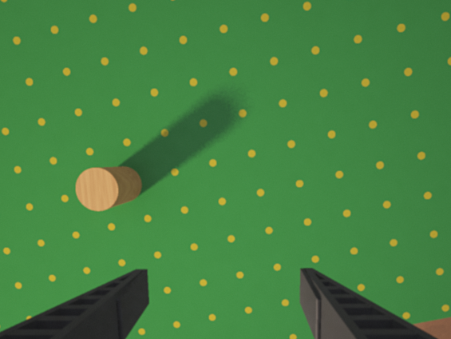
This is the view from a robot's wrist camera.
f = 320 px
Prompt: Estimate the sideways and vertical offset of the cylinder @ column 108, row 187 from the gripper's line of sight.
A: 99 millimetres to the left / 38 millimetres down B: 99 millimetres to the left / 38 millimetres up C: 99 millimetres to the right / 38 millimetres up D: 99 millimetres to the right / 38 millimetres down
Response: B: 99 millimetres to the left / 38 millimetres up

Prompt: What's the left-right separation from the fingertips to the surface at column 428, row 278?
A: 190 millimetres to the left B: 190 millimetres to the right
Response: B: 190 millimetres to the right

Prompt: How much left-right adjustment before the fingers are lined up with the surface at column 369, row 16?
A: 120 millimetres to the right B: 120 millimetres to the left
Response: A: 120 millimetres to the right

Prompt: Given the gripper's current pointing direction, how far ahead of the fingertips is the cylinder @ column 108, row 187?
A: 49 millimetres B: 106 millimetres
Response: B: 106 millimetres

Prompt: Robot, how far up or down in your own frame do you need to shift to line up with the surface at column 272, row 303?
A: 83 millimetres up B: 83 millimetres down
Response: B: 83 millimetres down

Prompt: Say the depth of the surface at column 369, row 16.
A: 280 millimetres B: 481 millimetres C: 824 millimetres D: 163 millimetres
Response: A: 280 millimetres

